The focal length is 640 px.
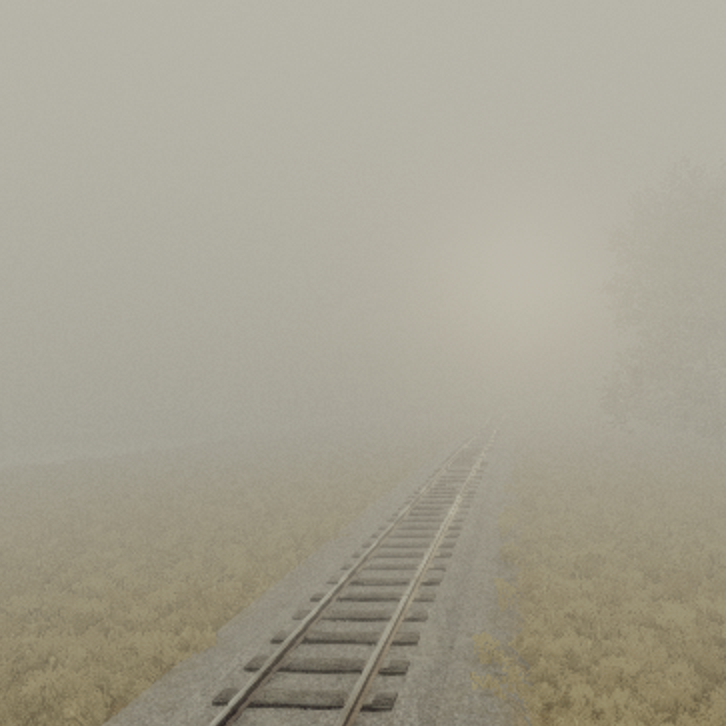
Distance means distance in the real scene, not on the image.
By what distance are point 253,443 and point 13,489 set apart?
24.8 metres

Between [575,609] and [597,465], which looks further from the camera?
[597,465]

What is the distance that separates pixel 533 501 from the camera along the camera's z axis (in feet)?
76.5

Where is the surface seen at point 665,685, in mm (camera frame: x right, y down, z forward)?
(4628, 4819, 9926)

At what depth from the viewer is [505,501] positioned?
24638 mm

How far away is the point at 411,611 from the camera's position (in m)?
12.6

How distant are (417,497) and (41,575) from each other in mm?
11867

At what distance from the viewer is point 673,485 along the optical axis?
27.3 metres

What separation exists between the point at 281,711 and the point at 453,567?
7.09 meters

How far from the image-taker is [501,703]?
9.43 metres

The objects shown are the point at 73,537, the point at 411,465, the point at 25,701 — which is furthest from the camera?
the point at 411,465

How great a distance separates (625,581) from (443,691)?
698 centimetres

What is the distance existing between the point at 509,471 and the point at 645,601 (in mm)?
19305

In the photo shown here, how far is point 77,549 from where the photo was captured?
2112 centimetres

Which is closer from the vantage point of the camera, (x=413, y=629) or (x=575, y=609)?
(x=413, y=629)

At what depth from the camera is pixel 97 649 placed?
42.7ft

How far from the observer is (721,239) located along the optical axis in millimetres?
33756

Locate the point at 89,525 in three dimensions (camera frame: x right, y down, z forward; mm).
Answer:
(-9797, 5725, 25409)

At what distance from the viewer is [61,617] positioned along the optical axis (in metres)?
14.6

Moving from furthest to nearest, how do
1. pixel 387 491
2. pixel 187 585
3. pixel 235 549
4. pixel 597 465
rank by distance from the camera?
pixel 597 465
pixel 387 491
pixel 235 549
pixel 187 585

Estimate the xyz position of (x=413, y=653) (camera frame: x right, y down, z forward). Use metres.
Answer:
(0.89, 4.57, 10.86)

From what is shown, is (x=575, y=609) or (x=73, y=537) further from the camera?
(x=73, y=537)
